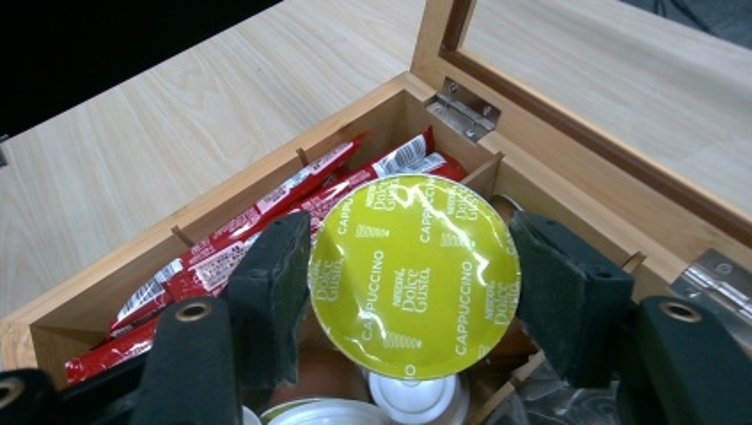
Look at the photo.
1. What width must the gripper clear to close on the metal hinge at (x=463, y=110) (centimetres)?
2.0
